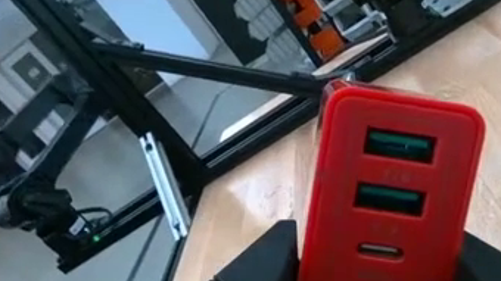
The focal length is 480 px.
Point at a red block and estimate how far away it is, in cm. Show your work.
Location: (388, 221)
Opposite edges: (308, 205), (464, 228)
Span in the image = √((464 - 308)² + (228 - 205)²) = 158 px
Physical span ≈ 2.7 cm
Distance from the camera = focal length · physical span / span in the image = 480 · 2.7 / 158 = 8.2 cm
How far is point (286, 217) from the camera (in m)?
0.47
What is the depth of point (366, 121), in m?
0.08
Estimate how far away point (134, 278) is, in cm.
289.8
